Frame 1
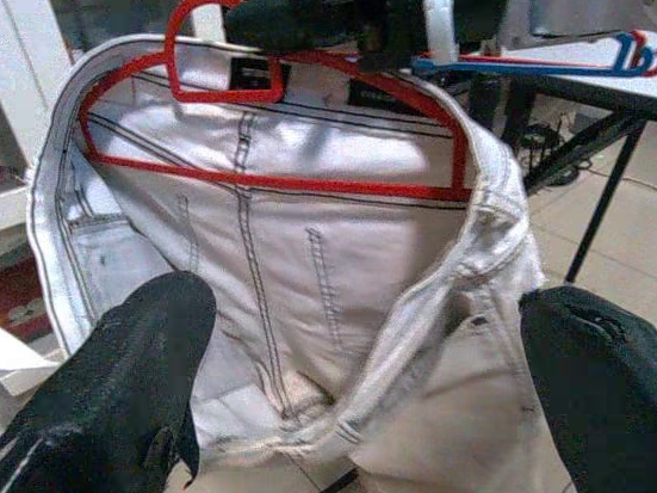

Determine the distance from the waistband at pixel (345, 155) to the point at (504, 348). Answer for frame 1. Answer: 16.4 cm
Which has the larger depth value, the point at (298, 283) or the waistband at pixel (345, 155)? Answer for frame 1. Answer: The point at (298, 283)
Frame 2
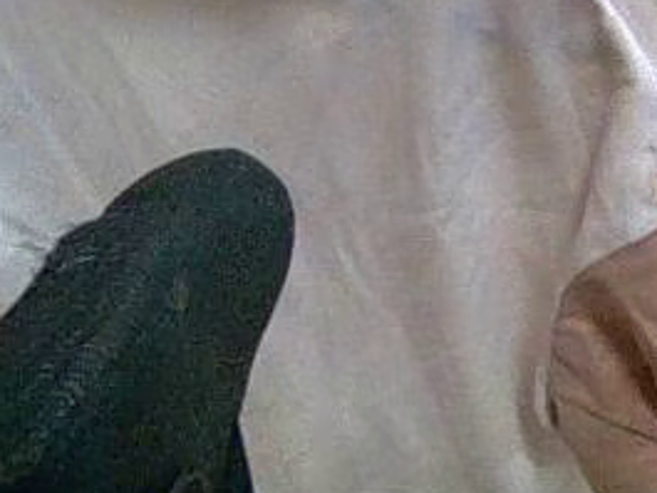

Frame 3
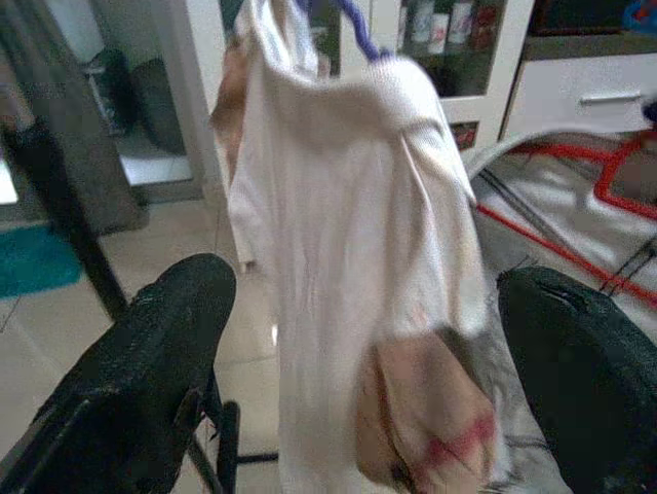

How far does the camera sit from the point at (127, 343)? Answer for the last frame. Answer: 6.4 cm
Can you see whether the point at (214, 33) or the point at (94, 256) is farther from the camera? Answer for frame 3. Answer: The point at (214, 33)
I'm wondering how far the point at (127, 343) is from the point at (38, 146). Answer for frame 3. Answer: 31.9 cm
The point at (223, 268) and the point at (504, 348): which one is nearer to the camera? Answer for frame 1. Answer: The point at (504, 348)
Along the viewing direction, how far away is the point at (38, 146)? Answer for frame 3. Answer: 30.6 cm
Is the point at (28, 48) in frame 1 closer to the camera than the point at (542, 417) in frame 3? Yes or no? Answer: No
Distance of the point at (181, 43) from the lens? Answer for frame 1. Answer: 30.3 cm
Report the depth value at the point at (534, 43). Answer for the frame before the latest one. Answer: 24.3 cm
